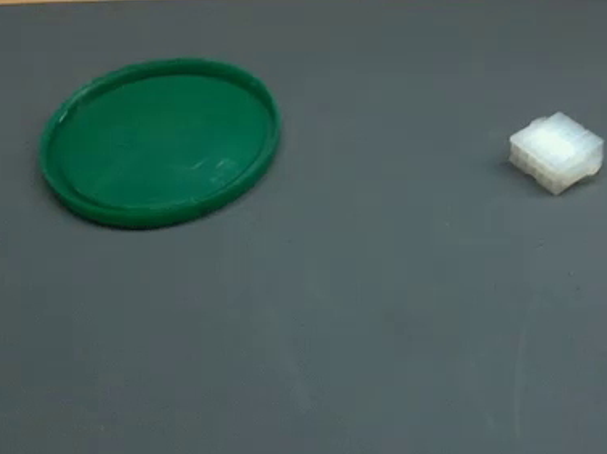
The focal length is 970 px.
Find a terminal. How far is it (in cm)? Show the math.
Pixel: (557, 152)
Edge pixels: (525, 127), (589, 176)
Apparent span = sqrt((589 - 525)^2 + (176 - 127)^2) = 81 px
True span: about 3.0 cm
Distance = focal length * true span / apparent span = 970 * 3.0 / 81 = 35.9 cm
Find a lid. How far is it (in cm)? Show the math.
Pixel: (161, 140)
Edge pixels: (38, 164), (281, 123)
Apparent span = sqrt((281 - 38)^2 + (164 - 123)^2) = 246 px
True span: about 8.8 cm
Distance = focal length * true span / apparent span = 970 * 8.8 / 246 = 34.7 cm
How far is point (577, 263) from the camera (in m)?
0.326
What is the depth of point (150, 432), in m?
0.286
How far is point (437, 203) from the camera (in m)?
0.347
